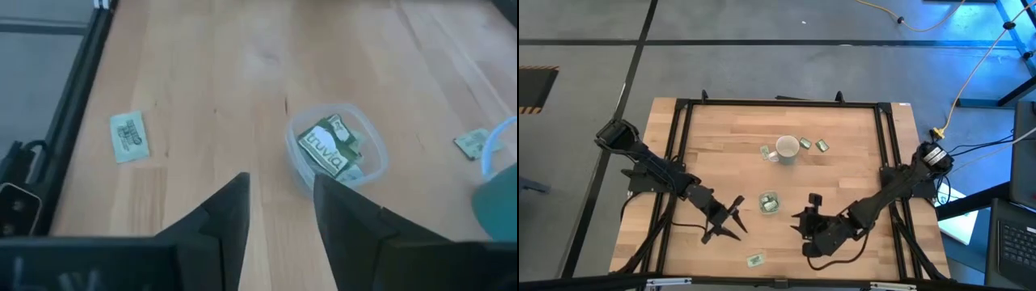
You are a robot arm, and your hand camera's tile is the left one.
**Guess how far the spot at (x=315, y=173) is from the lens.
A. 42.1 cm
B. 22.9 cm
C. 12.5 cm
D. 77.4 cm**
B

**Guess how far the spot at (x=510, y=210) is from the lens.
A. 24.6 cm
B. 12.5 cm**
A

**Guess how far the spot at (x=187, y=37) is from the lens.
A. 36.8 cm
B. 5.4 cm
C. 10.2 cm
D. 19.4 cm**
A

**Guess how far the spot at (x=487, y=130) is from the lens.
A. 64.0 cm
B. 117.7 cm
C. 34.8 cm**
C

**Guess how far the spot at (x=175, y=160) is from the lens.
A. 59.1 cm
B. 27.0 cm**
B

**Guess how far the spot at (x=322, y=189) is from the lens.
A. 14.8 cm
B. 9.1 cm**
B

